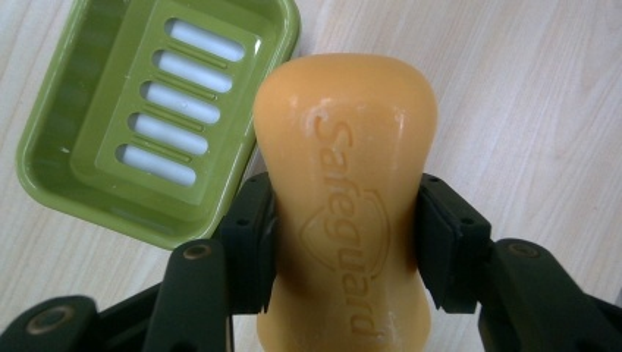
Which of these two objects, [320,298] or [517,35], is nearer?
[320,298]

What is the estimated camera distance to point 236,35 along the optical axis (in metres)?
0.166

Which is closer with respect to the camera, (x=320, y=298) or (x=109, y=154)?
(x=320, y=298)

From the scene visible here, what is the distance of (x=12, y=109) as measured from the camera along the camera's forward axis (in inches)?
6.51

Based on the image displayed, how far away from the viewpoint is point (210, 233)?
14.0 centimetres

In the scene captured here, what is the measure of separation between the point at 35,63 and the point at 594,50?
1.028 feet

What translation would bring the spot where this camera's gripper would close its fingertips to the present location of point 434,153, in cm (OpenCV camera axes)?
(6.1, -2.1, 6.9)

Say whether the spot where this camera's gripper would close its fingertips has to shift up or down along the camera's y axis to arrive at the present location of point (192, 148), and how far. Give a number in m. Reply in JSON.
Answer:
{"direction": "up", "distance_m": 0.022}

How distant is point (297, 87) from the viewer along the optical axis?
7.5 centimetres

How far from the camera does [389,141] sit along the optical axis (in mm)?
74

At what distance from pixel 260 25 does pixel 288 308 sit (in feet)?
0.455

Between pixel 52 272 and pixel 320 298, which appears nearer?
pixel 320 298

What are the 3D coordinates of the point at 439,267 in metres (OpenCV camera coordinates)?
(0.030, 0.022, 0.075)

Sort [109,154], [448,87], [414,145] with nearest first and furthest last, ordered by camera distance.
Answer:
[414,145] < [109,154] < [448,87]

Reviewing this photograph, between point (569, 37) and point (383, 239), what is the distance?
198 mm

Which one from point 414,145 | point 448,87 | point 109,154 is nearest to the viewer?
point 414,145

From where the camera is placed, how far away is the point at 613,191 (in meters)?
0.190

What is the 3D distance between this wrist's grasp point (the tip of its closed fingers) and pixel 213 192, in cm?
7.9

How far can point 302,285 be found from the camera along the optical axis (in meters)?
0.081

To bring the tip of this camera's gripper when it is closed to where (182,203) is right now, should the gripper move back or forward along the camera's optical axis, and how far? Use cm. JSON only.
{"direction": "forward", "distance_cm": 5.4}

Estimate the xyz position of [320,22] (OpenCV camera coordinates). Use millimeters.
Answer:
(5, -85, 176)

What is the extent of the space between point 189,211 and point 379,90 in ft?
0.418

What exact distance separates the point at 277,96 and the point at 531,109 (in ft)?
0.580

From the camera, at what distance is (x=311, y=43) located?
176 millimetres

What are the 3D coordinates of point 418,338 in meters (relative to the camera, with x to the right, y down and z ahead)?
(0.029, 0.043, 0.084)

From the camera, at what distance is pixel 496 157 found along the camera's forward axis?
18.5 centimetres

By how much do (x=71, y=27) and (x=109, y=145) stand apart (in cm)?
5.5
